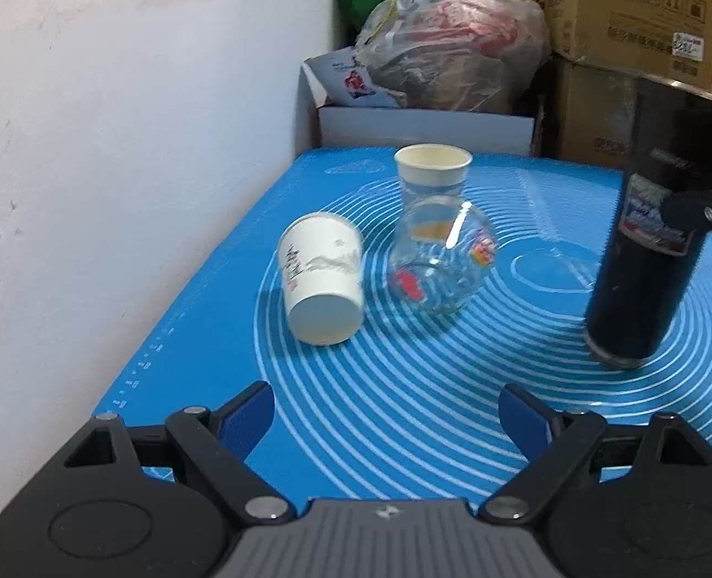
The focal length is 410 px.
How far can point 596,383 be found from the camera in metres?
0.241

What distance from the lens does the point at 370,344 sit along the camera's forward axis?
29.0 cm

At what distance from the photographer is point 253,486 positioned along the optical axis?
0.066m

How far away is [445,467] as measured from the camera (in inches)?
8.17

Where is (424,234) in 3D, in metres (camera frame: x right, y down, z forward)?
(0.048, -0.039, 0.285)

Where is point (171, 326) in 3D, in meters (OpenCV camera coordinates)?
(-0.155, 0.031, 0.318)

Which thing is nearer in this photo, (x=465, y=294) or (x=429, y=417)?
(x=429, y=417)

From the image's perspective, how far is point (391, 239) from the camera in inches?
16.03

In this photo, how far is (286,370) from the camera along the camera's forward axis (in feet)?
0.899

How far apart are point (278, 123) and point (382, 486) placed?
530 millimetres

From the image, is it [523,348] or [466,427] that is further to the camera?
[523,348]

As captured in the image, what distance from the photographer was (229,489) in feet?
0.213

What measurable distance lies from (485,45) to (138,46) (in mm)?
564

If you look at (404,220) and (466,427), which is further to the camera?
(404,220)

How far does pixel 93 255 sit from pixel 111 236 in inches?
0.99

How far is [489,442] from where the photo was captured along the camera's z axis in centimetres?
21.7

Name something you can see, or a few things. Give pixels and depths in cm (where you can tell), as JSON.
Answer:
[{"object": "clear glass jar", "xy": [442, 263]}, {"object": "tall black tumbler", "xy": [650, 241], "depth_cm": 19.0}, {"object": "white paper cup", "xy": [322, 284], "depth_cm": 26.6}, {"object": "blue mat", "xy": [497, 372], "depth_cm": 26.0}]

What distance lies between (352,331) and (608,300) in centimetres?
17.7
